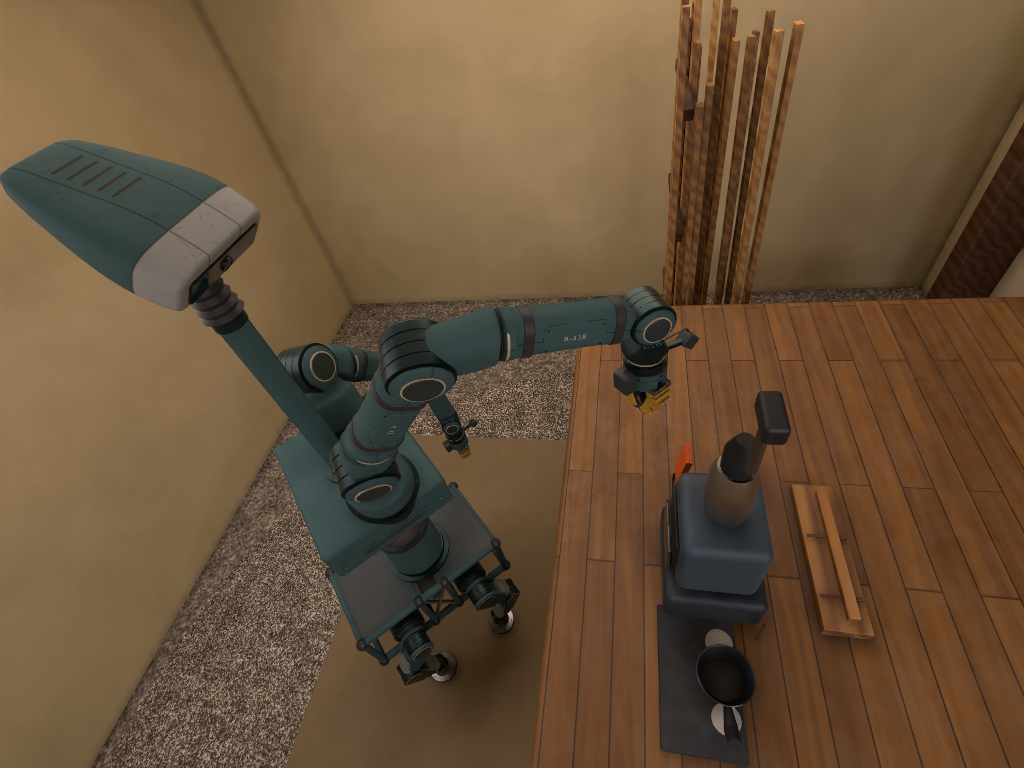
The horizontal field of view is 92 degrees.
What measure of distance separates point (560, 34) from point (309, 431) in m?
1.916

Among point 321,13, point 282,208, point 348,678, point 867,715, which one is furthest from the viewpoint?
point 282,208

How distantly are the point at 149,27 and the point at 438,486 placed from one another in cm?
222.4

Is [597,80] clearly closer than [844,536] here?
No

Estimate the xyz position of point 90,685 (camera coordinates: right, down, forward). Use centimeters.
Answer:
(-149.6, 107.0, 175.4)

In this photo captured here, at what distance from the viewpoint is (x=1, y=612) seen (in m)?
1.504

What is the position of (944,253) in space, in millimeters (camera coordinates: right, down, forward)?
(2095, -632, 2395)

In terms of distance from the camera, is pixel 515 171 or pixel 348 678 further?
pixel 515 171

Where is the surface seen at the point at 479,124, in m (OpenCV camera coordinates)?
(-0.154, -1.226, 2.336)

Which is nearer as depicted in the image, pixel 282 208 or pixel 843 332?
pixel 843 332

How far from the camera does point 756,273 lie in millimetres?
2693

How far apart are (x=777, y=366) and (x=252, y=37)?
256.0 cm

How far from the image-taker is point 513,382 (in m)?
2.642

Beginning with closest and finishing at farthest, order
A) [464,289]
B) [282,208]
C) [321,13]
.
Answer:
[321,13], [282,208], [464,289]

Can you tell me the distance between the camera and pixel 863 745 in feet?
2.632

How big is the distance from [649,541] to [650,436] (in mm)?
281

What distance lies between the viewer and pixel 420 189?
2.642 metres

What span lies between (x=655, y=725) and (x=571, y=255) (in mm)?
2345

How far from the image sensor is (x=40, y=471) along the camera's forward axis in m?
1.599

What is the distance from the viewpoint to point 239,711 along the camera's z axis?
5.903 feet

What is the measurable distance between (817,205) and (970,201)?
2.008ft

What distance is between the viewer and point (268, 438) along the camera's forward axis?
2601 millimetres

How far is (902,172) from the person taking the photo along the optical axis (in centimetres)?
219.3
